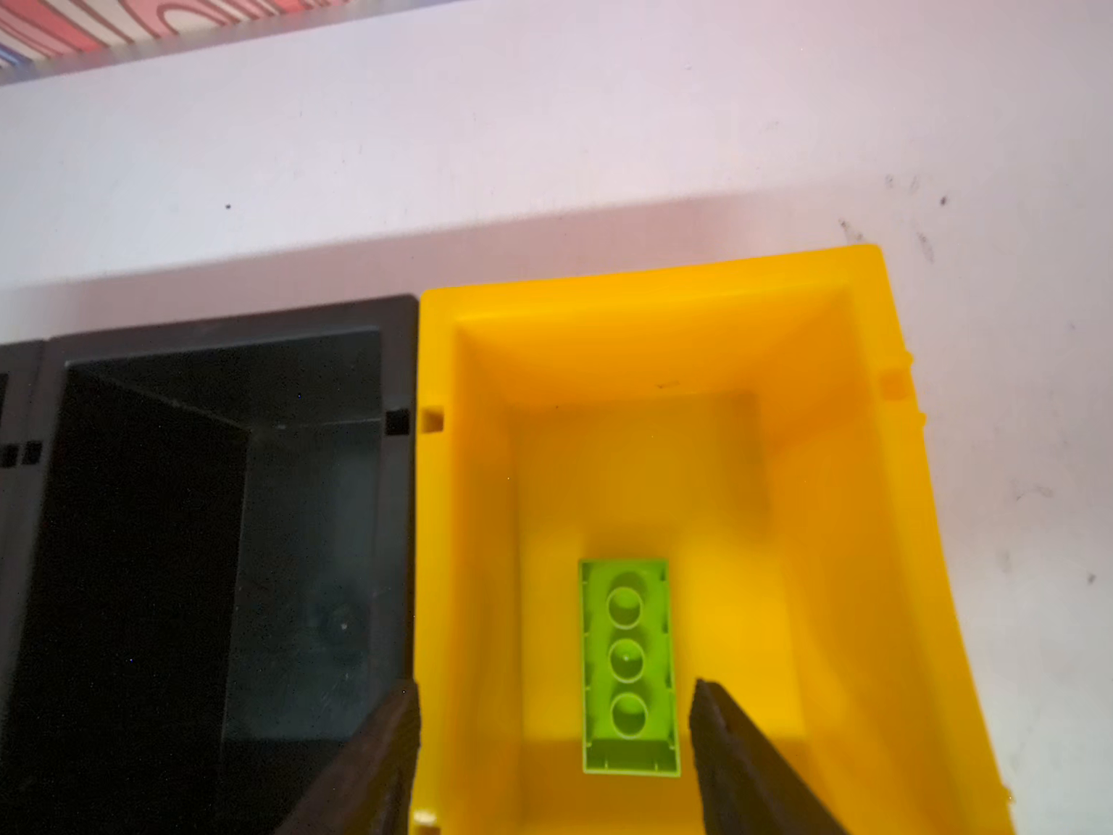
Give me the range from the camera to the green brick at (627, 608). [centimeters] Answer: Roughly 17.2 cm.
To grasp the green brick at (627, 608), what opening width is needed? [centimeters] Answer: Around 3.1 cm, I'd say.
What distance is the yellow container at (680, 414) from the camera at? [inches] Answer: Around 7.6 in.
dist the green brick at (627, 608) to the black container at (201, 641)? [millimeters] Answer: Just about 161 mm.
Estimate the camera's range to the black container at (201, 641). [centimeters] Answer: I'd estimate 18.6 cm.
